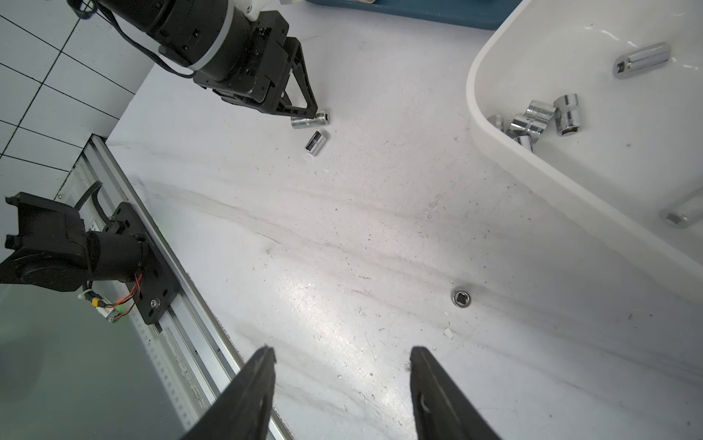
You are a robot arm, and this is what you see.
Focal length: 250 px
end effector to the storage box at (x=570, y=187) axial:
8.9 centimeters
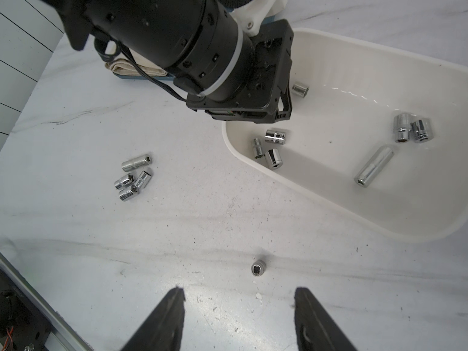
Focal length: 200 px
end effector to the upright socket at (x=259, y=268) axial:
11.3 centimeters
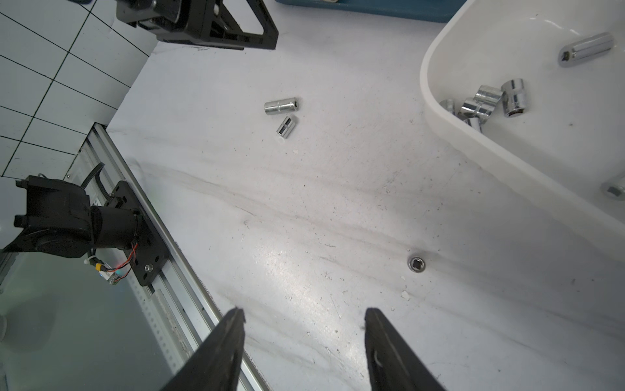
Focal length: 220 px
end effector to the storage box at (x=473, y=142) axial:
11.2 centimeters
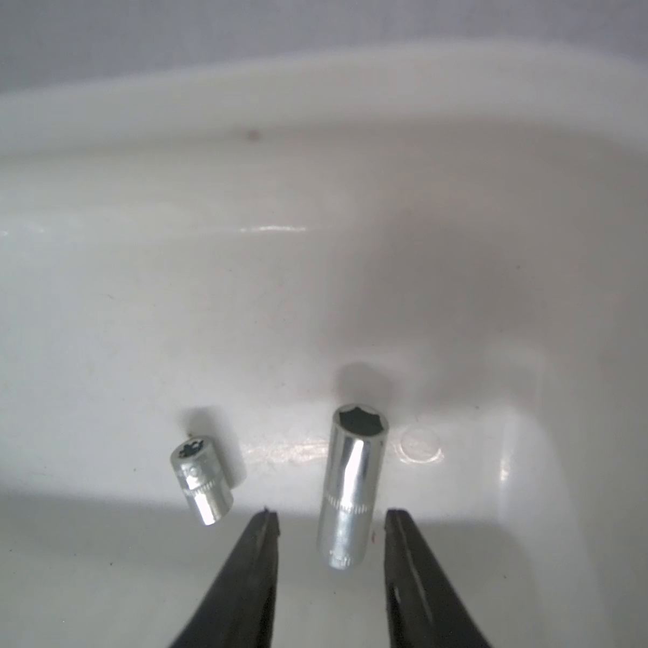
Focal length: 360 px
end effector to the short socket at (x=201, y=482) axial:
2.7 centimeters
